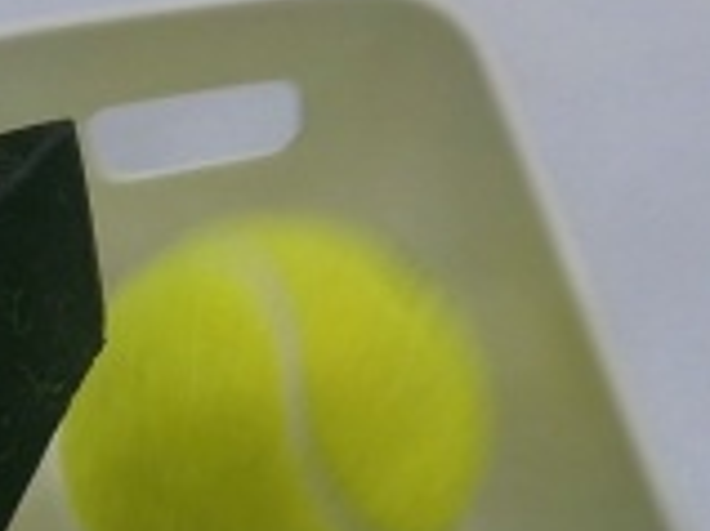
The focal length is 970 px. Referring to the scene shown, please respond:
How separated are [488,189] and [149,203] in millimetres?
77

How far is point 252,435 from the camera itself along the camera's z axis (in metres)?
0.156

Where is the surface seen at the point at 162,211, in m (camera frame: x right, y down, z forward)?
(-0.040, -0.011, 0.209)

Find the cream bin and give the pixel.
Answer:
(538, 305)

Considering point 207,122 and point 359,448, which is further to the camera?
point 207,122

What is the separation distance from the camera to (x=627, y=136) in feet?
0.923

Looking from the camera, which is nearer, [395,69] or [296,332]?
[296,332]

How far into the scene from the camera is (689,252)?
261 millimetres

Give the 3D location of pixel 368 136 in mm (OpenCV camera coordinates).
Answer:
(3, -26, 196)

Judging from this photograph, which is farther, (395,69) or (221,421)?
(395,69)

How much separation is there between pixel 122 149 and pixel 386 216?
0.303ft

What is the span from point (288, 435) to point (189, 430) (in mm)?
16

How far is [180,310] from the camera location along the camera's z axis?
0.165 m

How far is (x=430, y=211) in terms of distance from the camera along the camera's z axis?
0.625 ft

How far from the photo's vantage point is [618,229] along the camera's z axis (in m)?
0.264

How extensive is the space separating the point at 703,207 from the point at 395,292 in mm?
140

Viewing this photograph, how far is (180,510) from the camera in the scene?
0.527 feet

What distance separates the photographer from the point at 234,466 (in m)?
0.157
